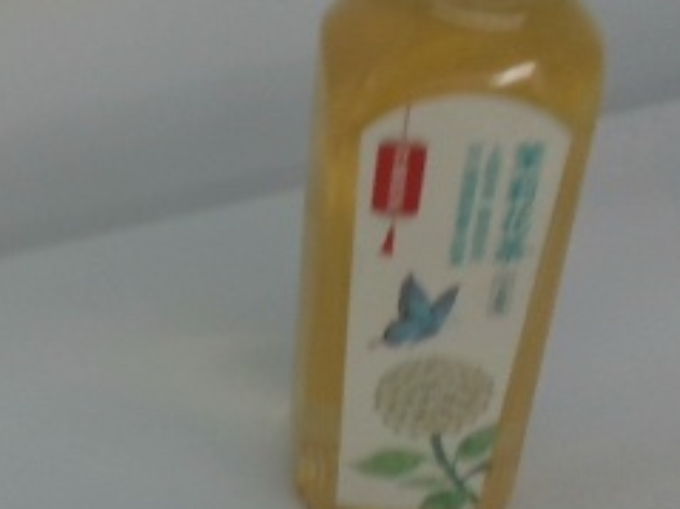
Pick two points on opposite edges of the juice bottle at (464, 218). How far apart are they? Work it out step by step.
Physical size ≈ 5.8 cm
Endpoints: (309, 206), (570, 227)
Size in pixels = √((570 − 309)² + (227 − 206)²) = 262 px
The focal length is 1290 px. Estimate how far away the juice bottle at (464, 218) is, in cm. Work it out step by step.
Distance = focal length × physical size ÷ size in pixels = 1290 × 5.8 ÷ 262 = 28.6 cm
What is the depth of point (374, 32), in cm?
27.1
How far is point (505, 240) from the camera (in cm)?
28.5
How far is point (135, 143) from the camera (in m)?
0.53
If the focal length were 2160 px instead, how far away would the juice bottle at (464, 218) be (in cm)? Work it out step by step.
Distance = focal length × physical size ÷ size in pixels = 2160 × 5.8 ÷ 262 = 47.8 cm
